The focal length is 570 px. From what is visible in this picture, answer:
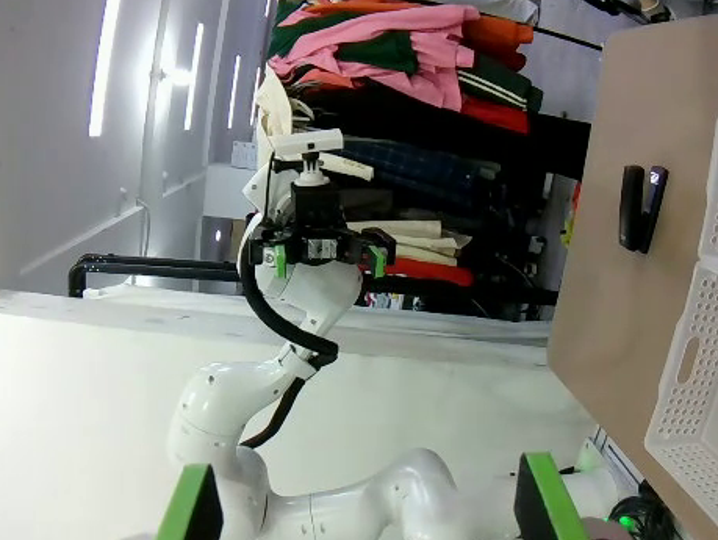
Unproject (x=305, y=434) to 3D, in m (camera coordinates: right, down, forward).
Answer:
(-0.177, 0.541, 1.813)

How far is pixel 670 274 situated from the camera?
25.60 inches

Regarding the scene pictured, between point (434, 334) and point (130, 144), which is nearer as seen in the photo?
point (434, 334)

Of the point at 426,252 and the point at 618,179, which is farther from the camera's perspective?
the point at 426,252

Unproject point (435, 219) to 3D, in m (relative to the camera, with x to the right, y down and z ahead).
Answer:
(0.273, -0.180, 2.008)

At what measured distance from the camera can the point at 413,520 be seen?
798mm

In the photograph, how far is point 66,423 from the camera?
155.8cm

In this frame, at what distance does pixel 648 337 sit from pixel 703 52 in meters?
0.382

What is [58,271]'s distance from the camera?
230.2 cm

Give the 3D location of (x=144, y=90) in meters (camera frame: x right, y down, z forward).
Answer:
(-1.281, -1.095, 3.132)

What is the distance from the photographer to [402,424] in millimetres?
1877

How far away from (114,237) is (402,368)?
2024mm

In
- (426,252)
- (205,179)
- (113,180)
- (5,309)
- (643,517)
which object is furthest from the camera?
(205,179)

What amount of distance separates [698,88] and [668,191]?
5.69 inches

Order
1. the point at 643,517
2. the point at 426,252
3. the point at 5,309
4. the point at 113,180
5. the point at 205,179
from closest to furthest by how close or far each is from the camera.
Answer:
the point at 643,517
the point at 5,309
the point at 426,252
the point at 113,180
the point at 205,179

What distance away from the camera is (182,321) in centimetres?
172.3

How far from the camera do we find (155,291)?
7.332 ft

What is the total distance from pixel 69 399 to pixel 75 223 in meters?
1.229

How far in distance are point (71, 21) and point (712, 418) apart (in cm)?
254.9

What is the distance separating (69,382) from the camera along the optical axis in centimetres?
154.5

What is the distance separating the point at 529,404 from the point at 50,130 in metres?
2.207

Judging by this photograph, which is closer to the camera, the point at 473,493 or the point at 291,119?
the point at 473,493

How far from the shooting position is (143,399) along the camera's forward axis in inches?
61.99
